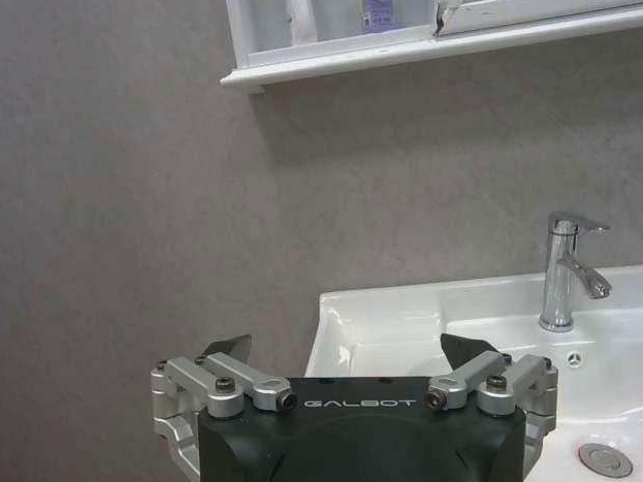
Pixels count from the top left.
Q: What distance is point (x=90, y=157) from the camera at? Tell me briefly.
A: 742 millimetres or so.
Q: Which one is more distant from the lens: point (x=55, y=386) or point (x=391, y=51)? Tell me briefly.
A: It would be point (x=55, y=386).
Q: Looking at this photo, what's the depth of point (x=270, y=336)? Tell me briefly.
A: About 803 millimetres from the camera.
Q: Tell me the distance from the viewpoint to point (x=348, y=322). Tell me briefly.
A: I'd estimate 716 millimetres.
